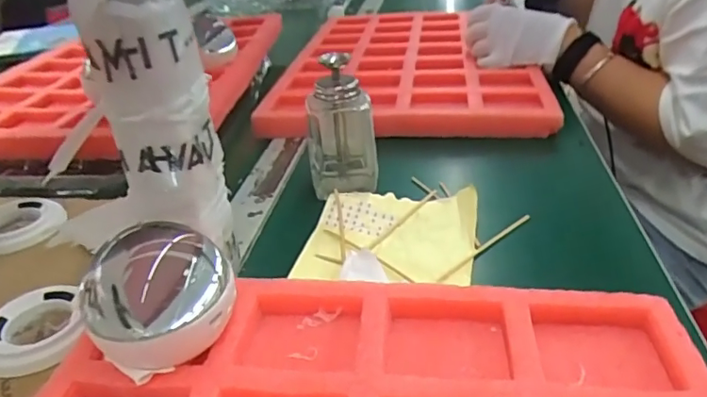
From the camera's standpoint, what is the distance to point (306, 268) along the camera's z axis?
0.392 m

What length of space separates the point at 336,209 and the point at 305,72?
35.7cm

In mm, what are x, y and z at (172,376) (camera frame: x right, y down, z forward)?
(-93, 91, 276)

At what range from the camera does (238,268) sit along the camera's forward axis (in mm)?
393

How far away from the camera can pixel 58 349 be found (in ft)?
1.048

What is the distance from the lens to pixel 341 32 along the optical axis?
90.7cm

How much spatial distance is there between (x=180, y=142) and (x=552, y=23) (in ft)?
1.811

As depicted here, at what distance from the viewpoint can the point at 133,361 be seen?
0.915 ft

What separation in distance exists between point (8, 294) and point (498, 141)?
1.471 ft

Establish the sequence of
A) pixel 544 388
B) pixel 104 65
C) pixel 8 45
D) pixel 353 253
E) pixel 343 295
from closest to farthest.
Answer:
pixel 544 388 < pixel 104 65 < pixel 343 295 < pixel 353 253 < pixel 8 45

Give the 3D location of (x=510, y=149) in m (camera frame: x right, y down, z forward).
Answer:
(0.164, -0.051, 0.558)

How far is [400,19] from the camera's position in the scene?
0.936 metres

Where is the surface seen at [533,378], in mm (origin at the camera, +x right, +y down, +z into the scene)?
(87, 87, 259)

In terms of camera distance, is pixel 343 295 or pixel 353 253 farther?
pixel 353 253

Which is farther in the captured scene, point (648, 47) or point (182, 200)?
point (648, 47)

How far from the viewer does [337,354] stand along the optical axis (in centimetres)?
28.8

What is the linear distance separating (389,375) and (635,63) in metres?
0.540

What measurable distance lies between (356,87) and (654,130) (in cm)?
42.4

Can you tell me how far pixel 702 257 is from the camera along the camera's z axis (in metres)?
0.684

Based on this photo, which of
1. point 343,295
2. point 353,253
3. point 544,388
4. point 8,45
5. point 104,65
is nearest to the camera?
point 544,388

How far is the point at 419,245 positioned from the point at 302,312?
0.118 metres

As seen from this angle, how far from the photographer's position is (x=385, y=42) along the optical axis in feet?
2.806

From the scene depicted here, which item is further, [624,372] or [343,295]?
[343,295]
